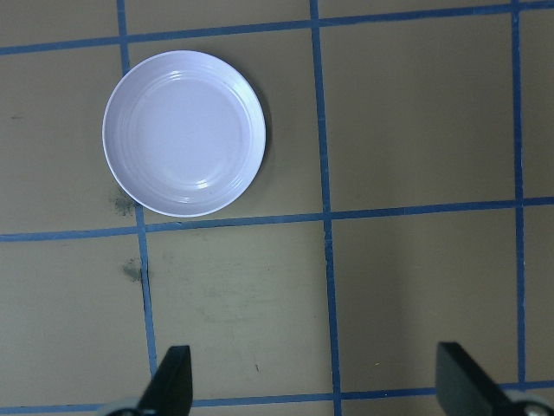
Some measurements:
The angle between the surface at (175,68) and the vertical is 54 deg.
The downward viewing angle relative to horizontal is 85 deg.
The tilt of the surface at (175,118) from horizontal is 2 deg.
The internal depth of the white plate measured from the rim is 22mm.
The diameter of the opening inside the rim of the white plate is 188mm.
